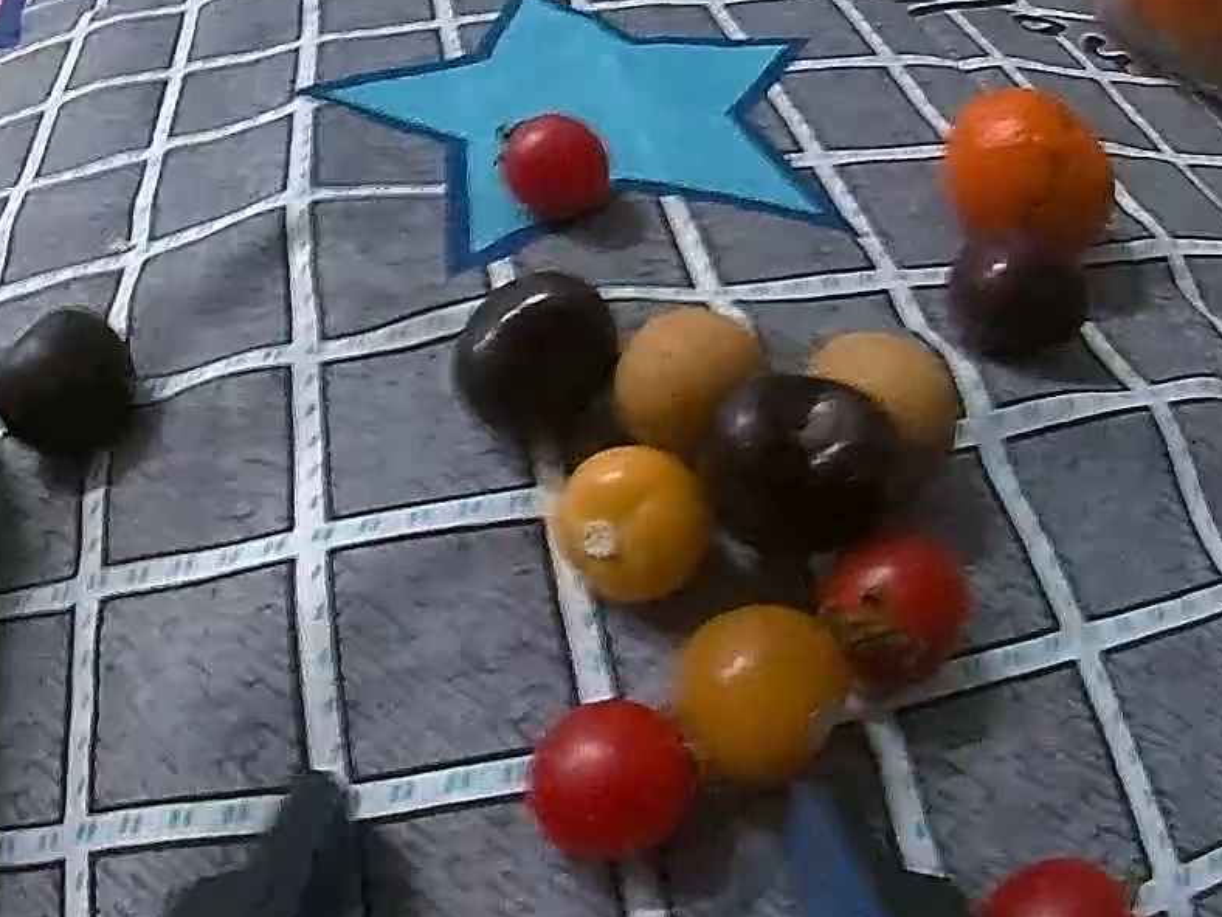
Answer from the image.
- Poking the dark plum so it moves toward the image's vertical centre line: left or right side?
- right
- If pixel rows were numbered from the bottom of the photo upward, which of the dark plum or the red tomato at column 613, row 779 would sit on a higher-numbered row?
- the dark plum
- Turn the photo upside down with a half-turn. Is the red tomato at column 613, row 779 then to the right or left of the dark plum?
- right
